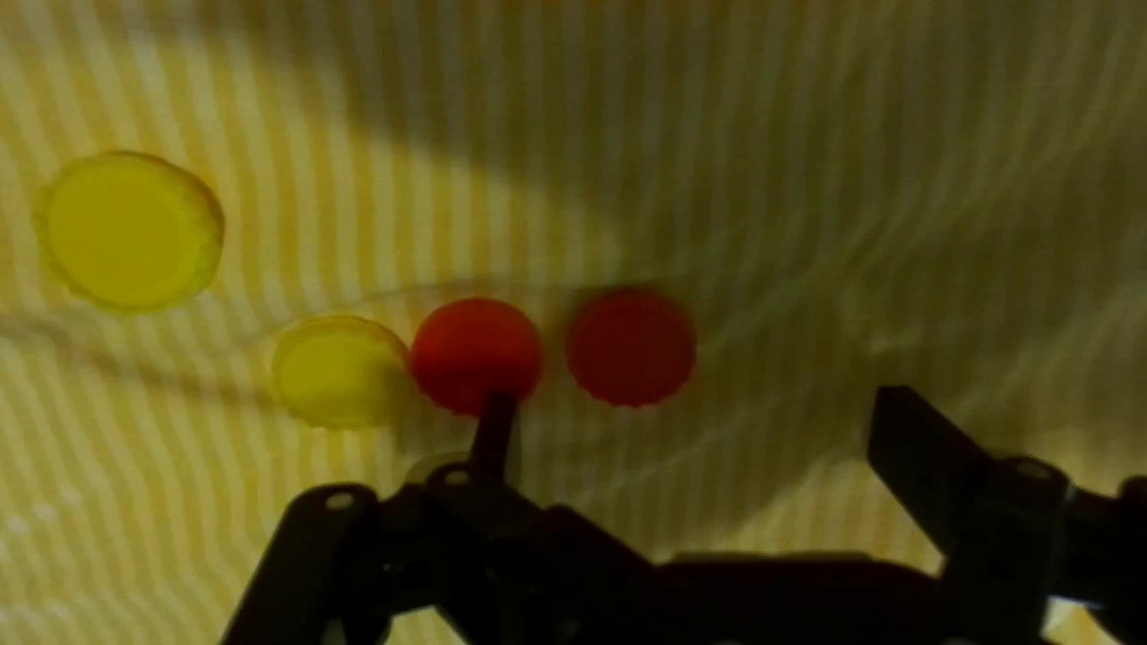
Question: Is the shaded red disc at (633, 348) too wide for the robot's fingers, which open to 7 centimeters?
Answer: no

Question: Pretend the robot grabs the outlying yellow disc at (131, 231) and brings it to the shaded red disc at (633, 348). Does the gripper carry it left or right in the frame?
Answer: right

Question: Moving the shaded red disc at (633, 348) toward the outlying yellow disc at (131, 231): up or down, as seen in the picture?
Answer: up

Question: in the image, relative to the brighter orange-red disc at (476, 350), is the outlying yellow disc at (131, 231) left or right?
Answer: left

